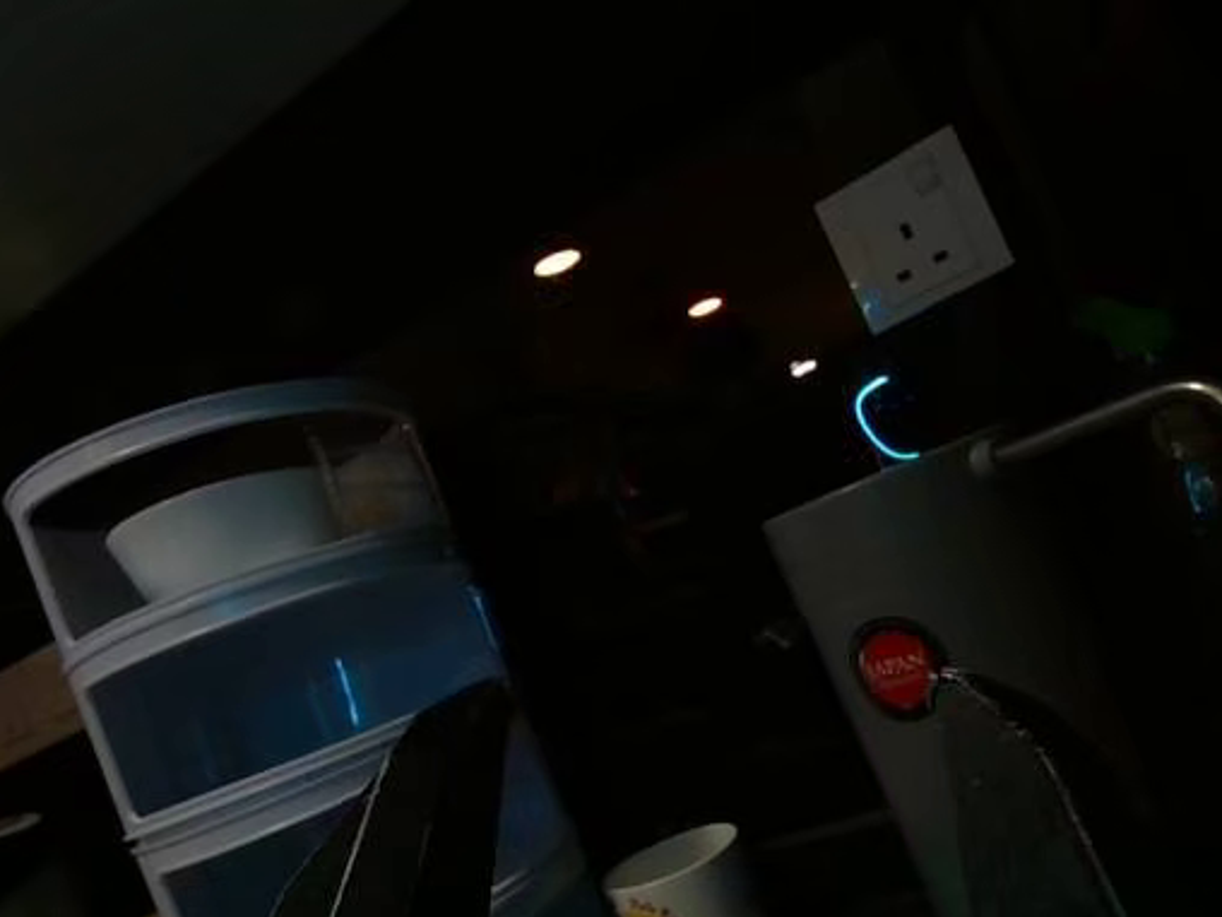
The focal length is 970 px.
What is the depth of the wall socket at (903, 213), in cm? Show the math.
Real size ≈ 8.9 cm
Edges: (879, 167), (947, 298)
Size in pixels = √((947 − 879)² + (298 − 167)²) = 148 px
Depth = focal length × real size / size in pixels = 970 × 8.9 / 148 = 58.3 cm
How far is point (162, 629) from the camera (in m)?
0.522
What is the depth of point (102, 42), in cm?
57.0
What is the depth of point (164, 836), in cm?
51.6
